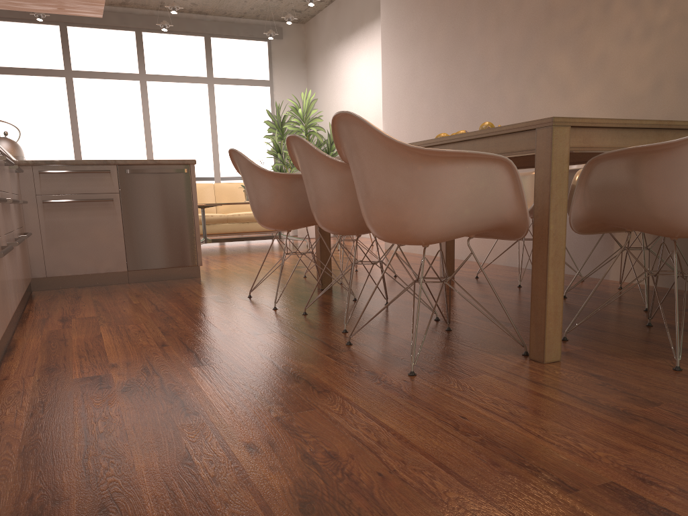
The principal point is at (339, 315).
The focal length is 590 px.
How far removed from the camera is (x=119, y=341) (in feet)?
8.43

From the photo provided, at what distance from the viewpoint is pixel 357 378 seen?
6.36 ft

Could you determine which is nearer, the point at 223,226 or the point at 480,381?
the point at 480,381

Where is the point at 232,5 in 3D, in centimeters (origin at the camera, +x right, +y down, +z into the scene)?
(-156, -456, 870)

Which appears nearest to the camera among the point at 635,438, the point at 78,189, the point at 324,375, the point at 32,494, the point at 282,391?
the point at 32,494

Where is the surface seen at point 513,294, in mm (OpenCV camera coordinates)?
(1004, -121, 3424)

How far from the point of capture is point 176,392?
1.85 meters

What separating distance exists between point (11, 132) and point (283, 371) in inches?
322

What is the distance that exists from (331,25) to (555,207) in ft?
26.3

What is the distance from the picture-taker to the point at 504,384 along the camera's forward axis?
72.0 inches

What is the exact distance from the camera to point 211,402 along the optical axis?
1757 mm

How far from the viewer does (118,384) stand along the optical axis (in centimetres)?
196

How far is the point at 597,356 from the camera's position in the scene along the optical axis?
2.10m

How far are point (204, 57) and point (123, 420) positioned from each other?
8.85 metres

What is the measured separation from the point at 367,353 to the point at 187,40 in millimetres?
8445

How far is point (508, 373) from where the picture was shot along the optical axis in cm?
194

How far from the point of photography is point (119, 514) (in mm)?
1137

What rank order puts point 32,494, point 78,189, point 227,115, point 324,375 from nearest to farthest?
point 32,494, point 324,375, point 78,189, point 227,115

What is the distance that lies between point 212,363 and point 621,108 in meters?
3.01

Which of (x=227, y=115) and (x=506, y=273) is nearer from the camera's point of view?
(x=506, y=273)

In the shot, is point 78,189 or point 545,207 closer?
point 545,207

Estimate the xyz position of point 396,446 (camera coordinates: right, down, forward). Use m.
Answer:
(0.13, 0.31, 1.41)

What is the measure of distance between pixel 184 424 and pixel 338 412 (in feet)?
1.37
